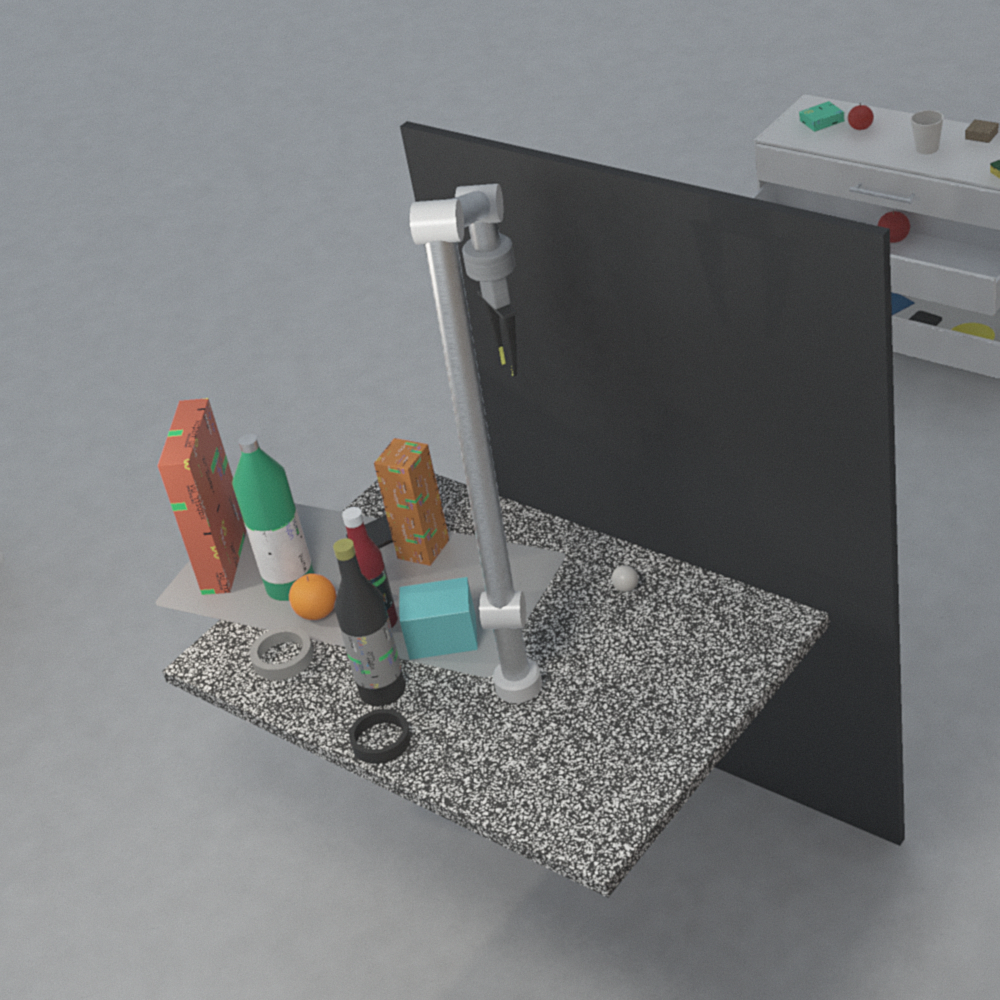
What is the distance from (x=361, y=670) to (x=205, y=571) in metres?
0.429

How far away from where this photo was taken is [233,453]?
15.621ft

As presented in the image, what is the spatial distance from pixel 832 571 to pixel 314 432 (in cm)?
198.9

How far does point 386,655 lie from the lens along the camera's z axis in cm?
282.2

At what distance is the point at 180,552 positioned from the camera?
447.3cm

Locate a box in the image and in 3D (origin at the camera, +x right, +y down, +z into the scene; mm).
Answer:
(438, 618), at (-97, 186, 2894)

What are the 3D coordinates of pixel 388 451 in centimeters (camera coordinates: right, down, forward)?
(-18.4, -8.0, 303.6)

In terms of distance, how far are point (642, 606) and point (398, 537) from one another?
441 millimetres

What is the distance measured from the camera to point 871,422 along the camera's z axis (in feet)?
9.362

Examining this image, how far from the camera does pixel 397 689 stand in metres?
2.872

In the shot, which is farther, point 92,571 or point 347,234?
point 347,234

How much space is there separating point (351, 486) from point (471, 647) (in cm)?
169.1

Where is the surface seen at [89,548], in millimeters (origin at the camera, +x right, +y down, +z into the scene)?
(-1013, 120, 4542)

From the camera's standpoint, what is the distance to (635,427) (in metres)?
3.206

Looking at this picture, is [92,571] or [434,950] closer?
[434,950]

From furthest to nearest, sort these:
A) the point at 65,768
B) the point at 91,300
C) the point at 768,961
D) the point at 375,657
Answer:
1. the point at 91,300
2. the point at 65,768
3. the point at 768,961
4. the point at 375,657

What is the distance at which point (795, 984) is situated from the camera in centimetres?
324.6

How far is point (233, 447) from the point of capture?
4782mm
